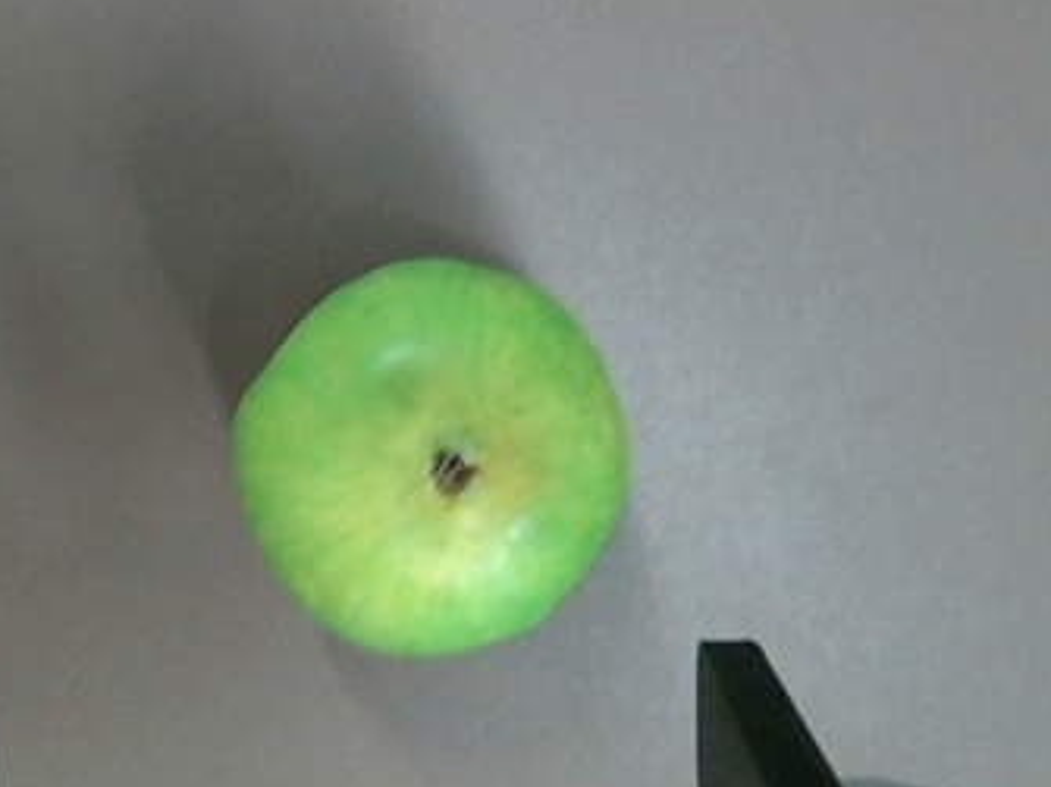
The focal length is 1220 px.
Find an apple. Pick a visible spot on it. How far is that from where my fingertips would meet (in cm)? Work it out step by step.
Where the fingertips would meet: at (342, 666), depth ≈ 16.4 cm
Apple: at (431, 453), depth ≈ 21.6 cm
Forward = object depth - fingertip depth = 21.6 - 16.4 = 5.2 cm
Right of the fingertips ≈ 1.2 cm
Down from the fingertips ≈ -1.9 cm
Distance = sqrt(forward^2 + right^2 + down^2) = sqrt(5.2^2 + 1.2^2 + (-1.9)^2) = 5.7 cm
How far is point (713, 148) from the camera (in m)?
0.28
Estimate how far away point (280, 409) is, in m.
0.22
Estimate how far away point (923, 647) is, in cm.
27.2
